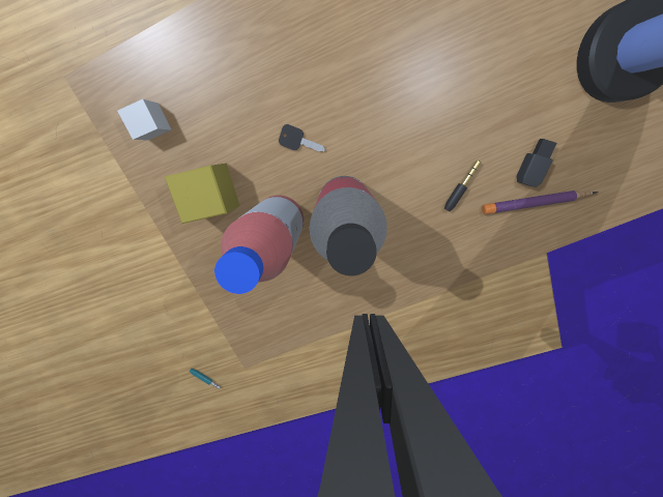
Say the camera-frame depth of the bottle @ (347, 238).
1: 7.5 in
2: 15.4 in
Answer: 1
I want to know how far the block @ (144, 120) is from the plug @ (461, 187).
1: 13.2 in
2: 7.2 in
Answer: 1
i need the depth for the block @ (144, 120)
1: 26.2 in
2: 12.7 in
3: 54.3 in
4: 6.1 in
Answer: 2
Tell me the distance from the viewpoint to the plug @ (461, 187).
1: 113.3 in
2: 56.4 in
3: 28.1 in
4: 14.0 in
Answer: 4
